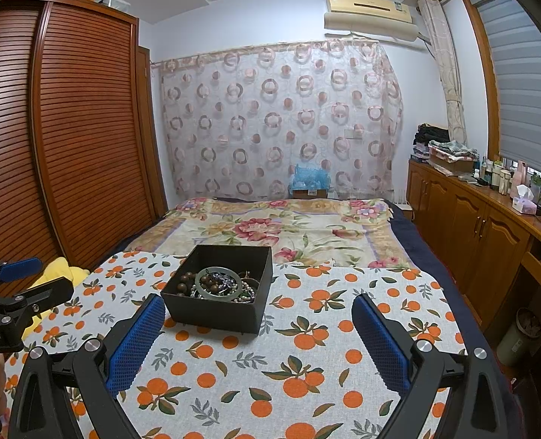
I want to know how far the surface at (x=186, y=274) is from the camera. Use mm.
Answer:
327 millimeters.
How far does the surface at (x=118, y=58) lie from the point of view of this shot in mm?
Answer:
864 millimeters.
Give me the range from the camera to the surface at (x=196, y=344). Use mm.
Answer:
254 millimeters.
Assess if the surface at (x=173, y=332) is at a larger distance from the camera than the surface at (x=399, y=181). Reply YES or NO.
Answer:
NO.
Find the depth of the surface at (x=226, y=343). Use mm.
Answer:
255 millimeters.
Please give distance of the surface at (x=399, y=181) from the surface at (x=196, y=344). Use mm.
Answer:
2271 millimeters.
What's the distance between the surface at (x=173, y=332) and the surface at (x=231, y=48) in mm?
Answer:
2319 millimeters.
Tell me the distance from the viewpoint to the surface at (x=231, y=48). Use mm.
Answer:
1731 millimeters.
